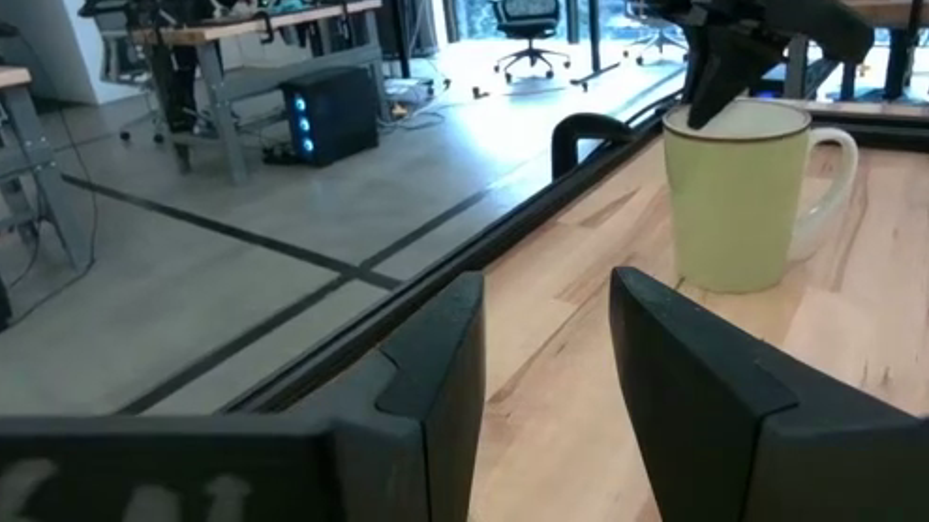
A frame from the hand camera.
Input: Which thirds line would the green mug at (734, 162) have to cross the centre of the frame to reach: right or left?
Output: Left.
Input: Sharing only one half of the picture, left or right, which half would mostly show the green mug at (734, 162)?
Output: Right.
